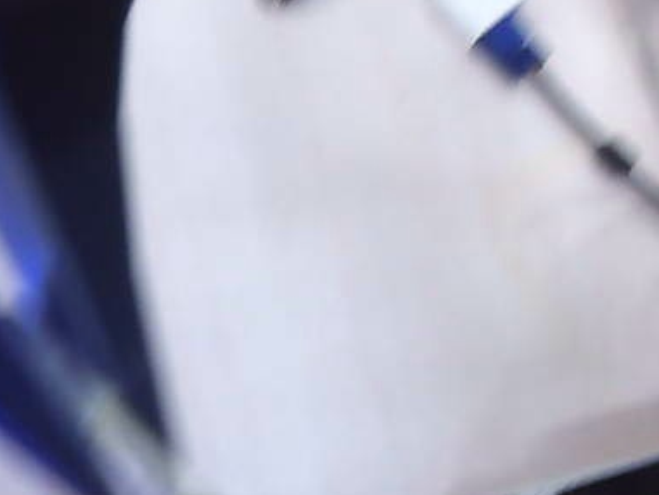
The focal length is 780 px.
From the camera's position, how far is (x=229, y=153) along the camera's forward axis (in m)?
0.418

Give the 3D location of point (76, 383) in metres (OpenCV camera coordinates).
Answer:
(-0.036, 0.019, 0.114)

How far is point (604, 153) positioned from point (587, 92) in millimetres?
47

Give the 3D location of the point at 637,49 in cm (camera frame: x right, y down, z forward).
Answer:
(20.9, -13.4, 52.7)

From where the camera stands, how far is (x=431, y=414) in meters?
0.404

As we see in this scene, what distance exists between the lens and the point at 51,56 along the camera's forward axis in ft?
0.347

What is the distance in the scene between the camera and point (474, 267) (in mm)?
439

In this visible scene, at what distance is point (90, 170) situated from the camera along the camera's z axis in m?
0.111

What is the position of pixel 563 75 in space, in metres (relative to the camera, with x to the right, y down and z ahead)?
(0.151, -0.111, 0.502)

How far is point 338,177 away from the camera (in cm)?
43.2

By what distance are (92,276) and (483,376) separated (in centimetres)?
33.5

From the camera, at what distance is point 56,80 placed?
107 mm

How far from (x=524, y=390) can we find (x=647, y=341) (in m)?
0.088

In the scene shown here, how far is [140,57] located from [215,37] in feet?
0.145

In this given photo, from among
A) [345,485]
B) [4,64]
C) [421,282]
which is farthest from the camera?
[421,282]

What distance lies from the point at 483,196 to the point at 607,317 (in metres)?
0.099

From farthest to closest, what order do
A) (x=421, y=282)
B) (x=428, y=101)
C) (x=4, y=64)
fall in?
(x=428, y=101) > (x=421, y=282) > (x=4, y=64)

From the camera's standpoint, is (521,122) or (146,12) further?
(521,122)

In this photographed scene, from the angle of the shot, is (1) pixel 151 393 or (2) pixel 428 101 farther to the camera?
(2) pixel 428 101

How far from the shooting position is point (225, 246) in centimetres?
40.1

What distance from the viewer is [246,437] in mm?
374

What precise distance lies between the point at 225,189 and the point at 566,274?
0.661ft
